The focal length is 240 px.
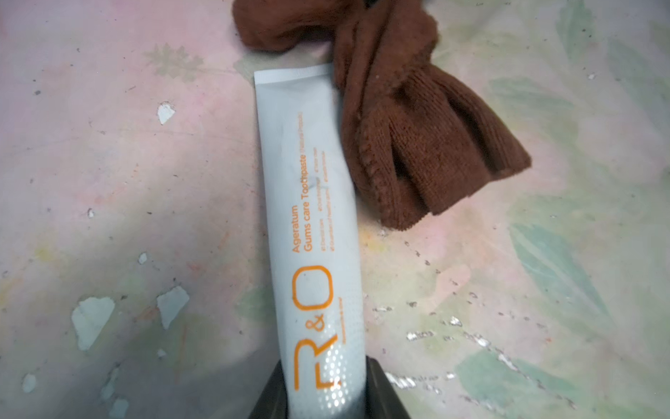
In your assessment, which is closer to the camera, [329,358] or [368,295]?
[329,358]

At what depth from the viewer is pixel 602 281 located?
108mm

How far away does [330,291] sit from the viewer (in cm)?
8.2

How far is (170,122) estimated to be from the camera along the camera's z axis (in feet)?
0.412

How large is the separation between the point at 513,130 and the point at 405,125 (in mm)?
69

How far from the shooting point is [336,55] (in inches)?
4.79

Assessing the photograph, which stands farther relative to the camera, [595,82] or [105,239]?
[595,82]

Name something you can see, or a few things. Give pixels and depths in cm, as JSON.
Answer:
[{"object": "brown cloth", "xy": [411, 126], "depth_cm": 9.9}, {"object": "white toothpaste tube", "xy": [311, 203], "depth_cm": 9.3}]

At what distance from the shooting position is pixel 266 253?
10.7 cm

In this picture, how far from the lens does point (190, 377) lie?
9.3cm

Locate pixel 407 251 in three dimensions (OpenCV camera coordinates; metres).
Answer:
(0.032, 0.018, 0.109)

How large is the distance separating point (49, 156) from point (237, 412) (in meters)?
0.149

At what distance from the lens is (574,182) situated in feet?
0.394

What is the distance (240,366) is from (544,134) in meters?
0.177

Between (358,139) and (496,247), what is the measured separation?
0.078 metres

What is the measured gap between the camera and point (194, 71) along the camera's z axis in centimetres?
13.4

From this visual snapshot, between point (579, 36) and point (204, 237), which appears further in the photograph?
point (579, 36)

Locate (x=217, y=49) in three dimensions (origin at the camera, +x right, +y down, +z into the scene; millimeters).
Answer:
(-67, -85, 138)
